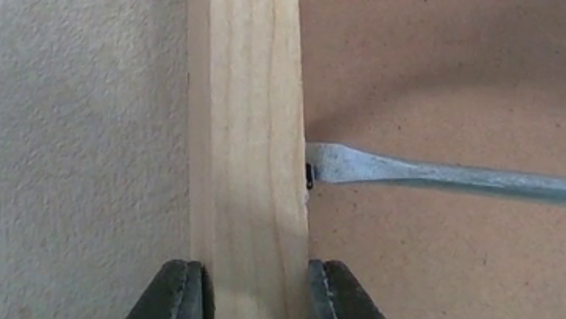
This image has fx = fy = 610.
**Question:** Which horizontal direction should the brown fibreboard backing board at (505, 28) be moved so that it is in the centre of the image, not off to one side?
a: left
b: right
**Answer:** a

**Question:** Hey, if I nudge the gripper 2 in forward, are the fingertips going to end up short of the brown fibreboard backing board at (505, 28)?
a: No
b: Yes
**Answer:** a

